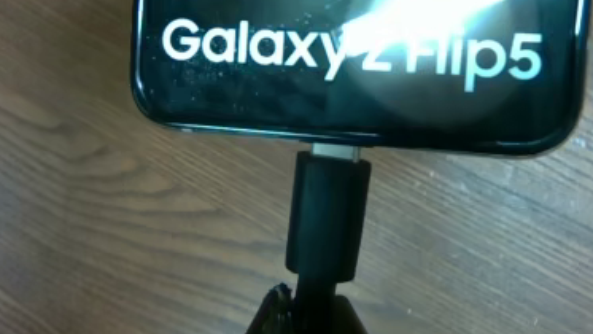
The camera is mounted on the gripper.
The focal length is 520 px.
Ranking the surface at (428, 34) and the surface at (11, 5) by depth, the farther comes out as the surface at (11, 5).
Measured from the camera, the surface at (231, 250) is 33 centimetres away.
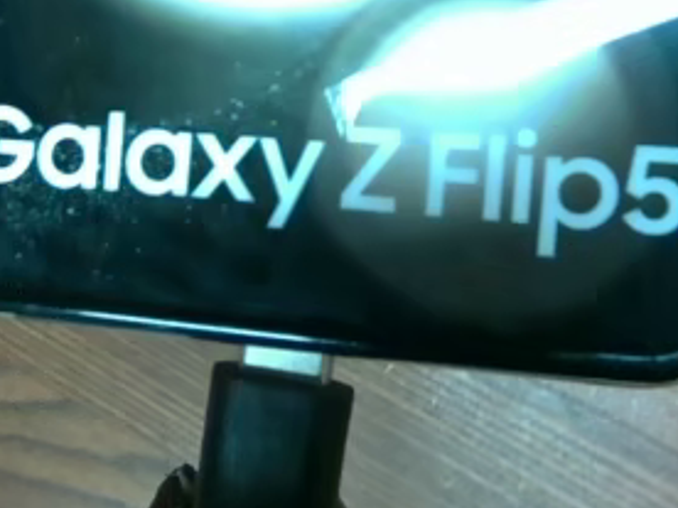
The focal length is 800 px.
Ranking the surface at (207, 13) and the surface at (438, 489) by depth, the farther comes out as the surface at (438, 489).
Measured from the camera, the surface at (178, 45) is 7 centimetres away.
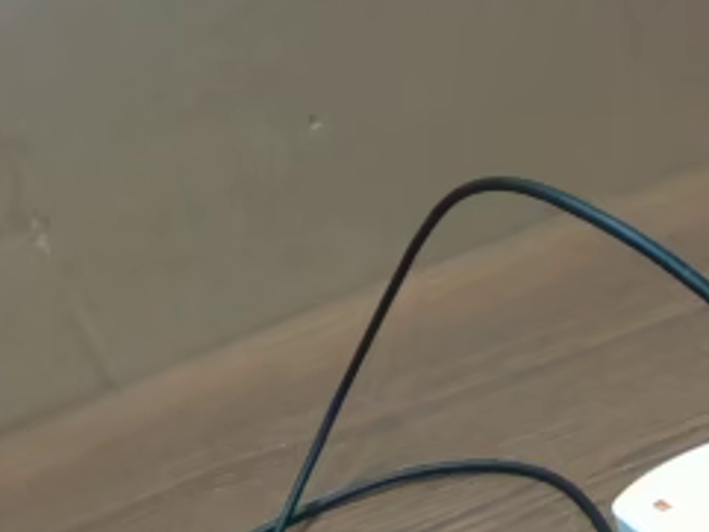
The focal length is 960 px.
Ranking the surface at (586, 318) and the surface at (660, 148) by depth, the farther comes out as the surface at (660, 148).
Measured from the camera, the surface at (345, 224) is 62 centimetres away.
